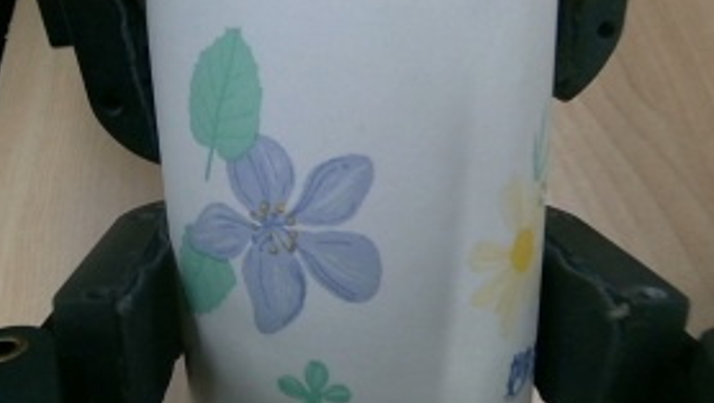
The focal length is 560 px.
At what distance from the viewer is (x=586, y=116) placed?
0.207 metres

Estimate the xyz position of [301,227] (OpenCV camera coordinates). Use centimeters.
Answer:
(-0.6, 0.3, 6.1)

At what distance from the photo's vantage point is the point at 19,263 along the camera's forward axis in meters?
0.187

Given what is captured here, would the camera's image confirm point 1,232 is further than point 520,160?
Yes

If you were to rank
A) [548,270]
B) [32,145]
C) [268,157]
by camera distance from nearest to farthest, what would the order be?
[268,157]
[548,270]
[32,145]

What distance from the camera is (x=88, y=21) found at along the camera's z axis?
73 millimetres

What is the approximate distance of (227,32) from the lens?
0.057 m

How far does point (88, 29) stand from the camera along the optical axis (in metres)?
0.074

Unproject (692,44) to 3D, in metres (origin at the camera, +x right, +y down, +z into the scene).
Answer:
(0.124, -0.058, 0.222)

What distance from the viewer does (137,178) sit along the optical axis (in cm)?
20.3

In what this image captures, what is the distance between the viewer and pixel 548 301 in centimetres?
8.1

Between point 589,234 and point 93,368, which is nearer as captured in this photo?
point 93,368

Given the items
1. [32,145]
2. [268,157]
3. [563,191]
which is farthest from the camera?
[32,145]

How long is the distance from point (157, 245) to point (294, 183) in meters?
0.027

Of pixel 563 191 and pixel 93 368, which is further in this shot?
pixel 563 191

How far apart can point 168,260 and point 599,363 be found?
2.22 inches

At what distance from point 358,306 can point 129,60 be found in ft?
0.156

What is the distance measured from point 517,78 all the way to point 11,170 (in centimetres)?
21.2

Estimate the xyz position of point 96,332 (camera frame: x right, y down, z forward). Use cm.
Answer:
(-3.0, 1.5, 6.0)

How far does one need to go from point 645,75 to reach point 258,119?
0.650 feet

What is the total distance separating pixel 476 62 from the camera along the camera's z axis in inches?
2.32

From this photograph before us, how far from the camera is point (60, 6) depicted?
7.4cm

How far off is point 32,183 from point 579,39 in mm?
197
